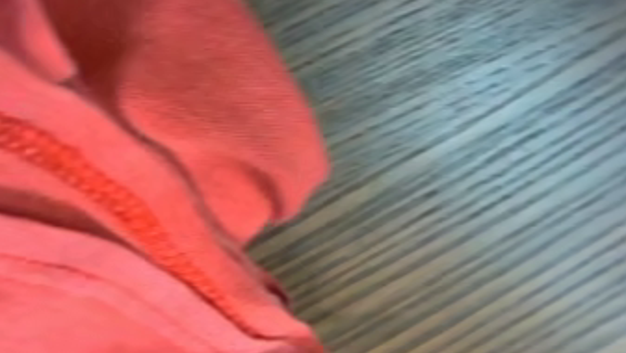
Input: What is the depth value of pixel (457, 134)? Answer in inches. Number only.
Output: 6.1
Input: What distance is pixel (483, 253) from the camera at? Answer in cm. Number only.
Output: 17.5
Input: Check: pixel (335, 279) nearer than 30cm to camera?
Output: Yes.
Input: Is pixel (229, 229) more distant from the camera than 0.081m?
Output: Yes.
